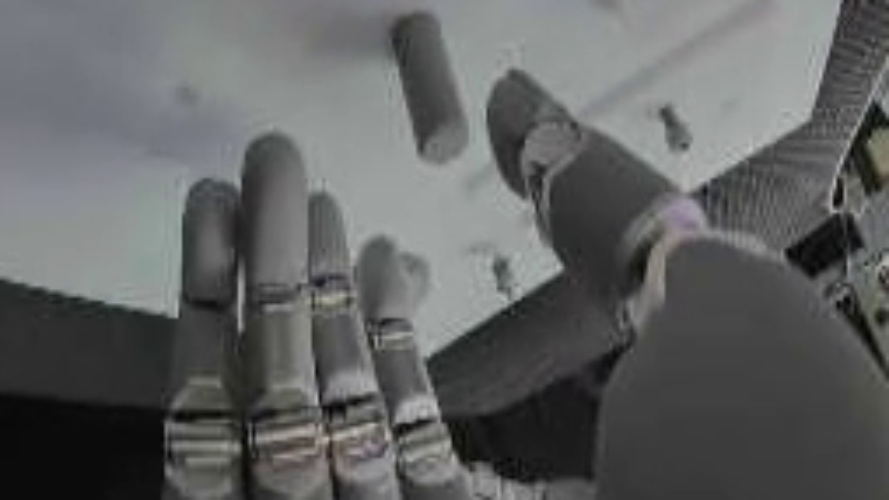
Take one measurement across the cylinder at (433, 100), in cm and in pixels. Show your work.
Real size ≈ 4.2 cm
Edge pixels: (412, 15), (447, 157)
Size in the image = sqrt((447 - 412)^2 + (157 - 15)^2) = 146 px
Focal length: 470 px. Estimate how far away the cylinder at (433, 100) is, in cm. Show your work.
Depth = focal length * real size / size in the image = 470 * 4.2 / 146 = 13.5 cm
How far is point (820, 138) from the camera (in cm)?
36.4
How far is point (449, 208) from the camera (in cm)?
24.9
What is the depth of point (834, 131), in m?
0.366
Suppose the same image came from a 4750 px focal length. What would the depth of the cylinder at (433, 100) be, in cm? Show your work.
Depth = focal length * real size / size in the image = 4750 * 4.2 / 146 = 136.6 cm
